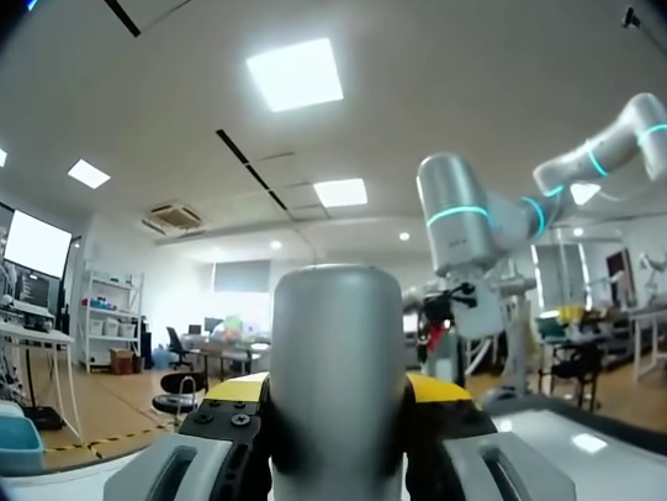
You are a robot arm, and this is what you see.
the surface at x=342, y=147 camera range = 2478 millimetres.
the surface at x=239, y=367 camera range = 4314 millimetres.
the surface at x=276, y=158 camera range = 2612 millimetres.
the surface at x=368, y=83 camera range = 1707 millimetres.
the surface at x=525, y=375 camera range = 1469 millimetres.
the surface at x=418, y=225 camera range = 4028 millimetres.
